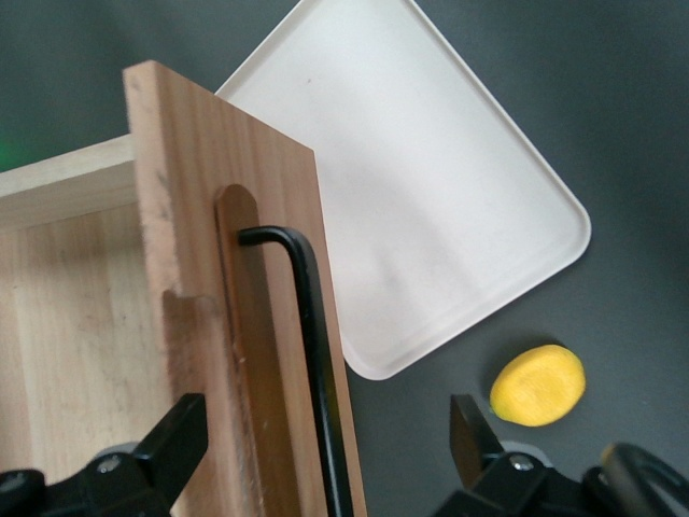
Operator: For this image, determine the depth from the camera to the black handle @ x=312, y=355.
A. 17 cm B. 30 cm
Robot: A
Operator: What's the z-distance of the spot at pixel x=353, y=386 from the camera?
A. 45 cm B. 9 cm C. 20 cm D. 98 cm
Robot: A
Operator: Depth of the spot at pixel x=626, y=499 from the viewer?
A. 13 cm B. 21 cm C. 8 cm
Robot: C
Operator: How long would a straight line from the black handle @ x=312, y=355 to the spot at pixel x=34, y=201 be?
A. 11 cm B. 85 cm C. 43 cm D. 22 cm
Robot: D
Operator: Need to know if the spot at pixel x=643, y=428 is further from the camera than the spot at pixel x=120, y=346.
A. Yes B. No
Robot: A
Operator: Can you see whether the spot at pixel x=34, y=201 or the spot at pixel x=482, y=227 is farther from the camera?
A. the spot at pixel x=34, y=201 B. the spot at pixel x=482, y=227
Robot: B
